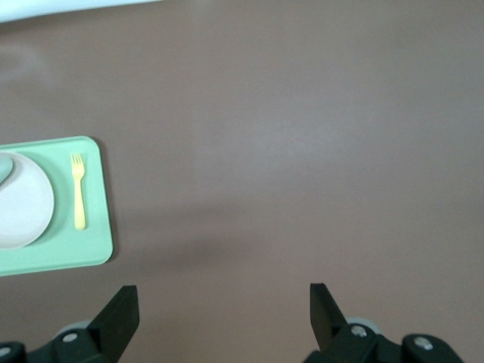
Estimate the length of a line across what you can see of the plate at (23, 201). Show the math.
Physical size ≈ 18.0 cm
Edge pixels: (27, 157), (27, 245)
Apparent size = 245 − 157 = 88 px
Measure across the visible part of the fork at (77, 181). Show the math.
Physical size ≈ 15.8 cm
Edge pixels: (77, 153), (79, 229)
Apparent size = √((79 − 77)² + (229 − 153)²) = 76 px
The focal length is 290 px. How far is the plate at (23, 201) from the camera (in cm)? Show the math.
Depth = focal length × physical size / apparent size = 290 × 18.0 / 88 = 59.3 cm
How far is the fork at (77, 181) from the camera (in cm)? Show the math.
Depth = focal length × physical size / apparent size = 290 × 15.8 / 76 = 60.3 cm
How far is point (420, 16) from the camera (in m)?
0.590
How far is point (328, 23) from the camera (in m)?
0.590
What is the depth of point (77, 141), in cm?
59.6
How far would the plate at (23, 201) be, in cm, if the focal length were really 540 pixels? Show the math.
Depth = focal length × physical size / apparent size = 540 × 18.0 / 88 = 110.5 cm
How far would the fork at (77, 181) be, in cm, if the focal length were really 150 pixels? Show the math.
Depth = focal length × physical size / apparent size = 150 × 15.8 / 76 = 31.2 cm
